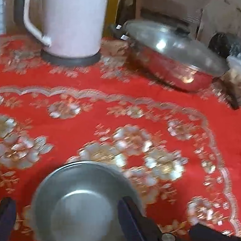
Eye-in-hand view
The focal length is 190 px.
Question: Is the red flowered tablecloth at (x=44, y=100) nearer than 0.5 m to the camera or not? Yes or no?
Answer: yes

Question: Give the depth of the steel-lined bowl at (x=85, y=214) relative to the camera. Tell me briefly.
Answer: Roughly 0.187 m from the viewpoint.

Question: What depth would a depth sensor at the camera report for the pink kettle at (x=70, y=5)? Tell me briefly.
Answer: It's about 0.307 m away.

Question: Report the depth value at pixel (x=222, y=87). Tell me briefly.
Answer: Close to 0.543 m.

